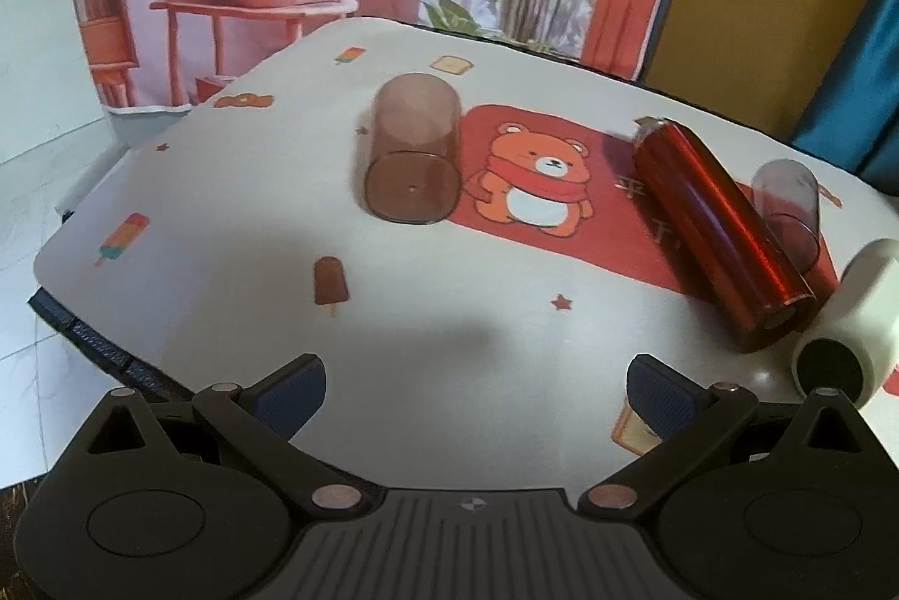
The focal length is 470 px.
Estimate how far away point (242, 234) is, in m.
0.285
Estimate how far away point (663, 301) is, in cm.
29.7
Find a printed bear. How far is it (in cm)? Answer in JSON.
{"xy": [533, 180], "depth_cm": 36.6}
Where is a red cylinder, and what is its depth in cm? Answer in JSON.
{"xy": [763, 296], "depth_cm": 24.8}
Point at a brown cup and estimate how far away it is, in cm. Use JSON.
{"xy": [414, 171], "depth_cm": 28.3}
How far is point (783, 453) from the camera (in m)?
0.061
